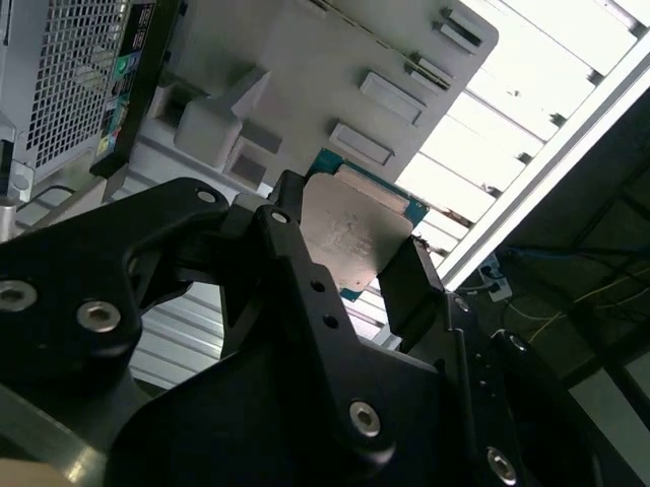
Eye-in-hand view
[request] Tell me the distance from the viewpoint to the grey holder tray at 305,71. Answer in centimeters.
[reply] 32.5
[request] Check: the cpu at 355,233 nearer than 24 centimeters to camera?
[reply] Yep
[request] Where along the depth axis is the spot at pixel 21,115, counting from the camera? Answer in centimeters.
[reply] 20.6
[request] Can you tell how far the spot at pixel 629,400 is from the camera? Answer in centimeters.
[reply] 113.5
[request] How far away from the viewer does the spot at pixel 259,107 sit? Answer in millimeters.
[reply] 341
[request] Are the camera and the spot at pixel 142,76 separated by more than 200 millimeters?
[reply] Yep
